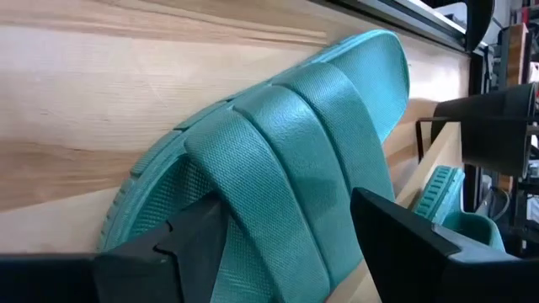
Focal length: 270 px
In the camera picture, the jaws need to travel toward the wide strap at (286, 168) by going up.
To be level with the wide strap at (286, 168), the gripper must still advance 0.5 cm.
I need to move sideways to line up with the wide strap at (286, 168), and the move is 0.4 cm to the left.
